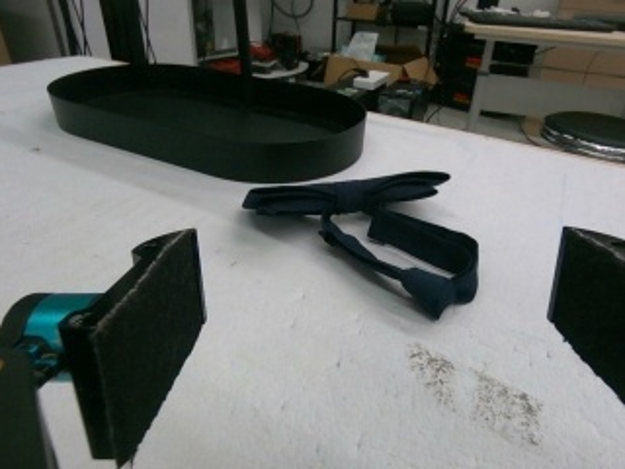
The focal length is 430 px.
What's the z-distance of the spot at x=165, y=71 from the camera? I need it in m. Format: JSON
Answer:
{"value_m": 0.470}
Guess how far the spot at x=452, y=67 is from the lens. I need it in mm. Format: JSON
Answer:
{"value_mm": 2655}
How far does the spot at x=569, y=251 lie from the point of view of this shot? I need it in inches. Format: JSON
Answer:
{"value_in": 3.6}
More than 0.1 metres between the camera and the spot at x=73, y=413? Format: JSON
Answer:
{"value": true}
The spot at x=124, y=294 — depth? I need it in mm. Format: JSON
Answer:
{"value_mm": 71}
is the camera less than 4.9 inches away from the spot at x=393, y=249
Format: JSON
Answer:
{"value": false}
